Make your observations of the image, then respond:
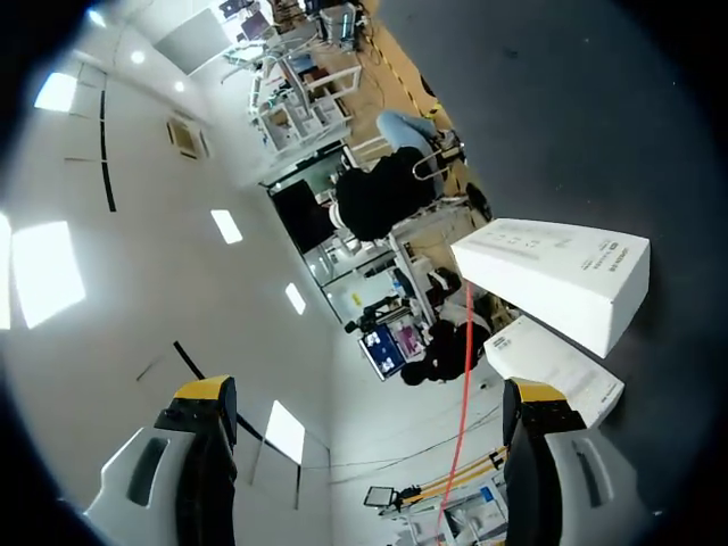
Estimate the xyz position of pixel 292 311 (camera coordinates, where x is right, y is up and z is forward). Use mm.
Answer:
(-1461, -611, 4330)

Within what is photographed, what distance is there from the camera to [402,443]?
2.366 m

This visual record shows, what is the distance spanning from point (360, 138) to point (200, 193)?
9.445 ft

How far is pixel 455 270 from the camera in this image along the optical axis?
3.123 meters

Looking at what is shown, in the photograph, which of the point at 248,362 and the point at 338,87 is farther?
the point at 338,87

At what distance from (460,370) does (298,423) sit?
6.659 feet

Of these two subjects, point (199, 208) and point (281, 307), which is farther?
point (281, 307)

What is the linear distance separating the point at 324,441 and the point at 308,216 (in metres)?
2.904

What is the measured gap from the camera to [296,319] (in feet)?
14.186

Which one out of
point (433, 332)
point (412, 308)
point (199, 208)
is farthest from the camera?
point (199, 208)

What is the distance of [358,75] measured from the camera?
2083 millimetres

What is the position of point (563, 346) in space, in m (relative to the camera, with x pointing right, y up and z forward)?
(0.330, -0.116, 0.299)

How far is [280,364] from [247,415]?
1.164 metres

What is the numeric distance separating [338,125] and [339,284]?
12.311 feet

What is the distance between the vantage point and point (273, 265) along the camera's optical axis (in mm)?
4473

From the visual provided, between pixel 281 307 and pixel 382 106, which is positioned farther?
pixel 281 307

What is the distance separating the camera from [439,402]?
2688 mm

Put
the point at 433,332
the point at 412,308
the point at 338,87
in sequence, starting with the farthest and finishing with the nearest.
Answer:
the point at 338,87
the point at 412,308
the point at 433,332

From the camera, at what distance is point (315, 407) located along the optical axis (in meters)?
3.132

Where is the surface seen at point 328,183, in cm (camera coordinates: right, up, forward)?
(-103.6, 232.2, 548.8)

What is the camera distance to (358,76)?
2.112 metres

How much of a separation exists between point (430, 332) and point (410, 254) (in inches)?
105.51

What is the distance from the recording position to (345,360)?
4.712 m
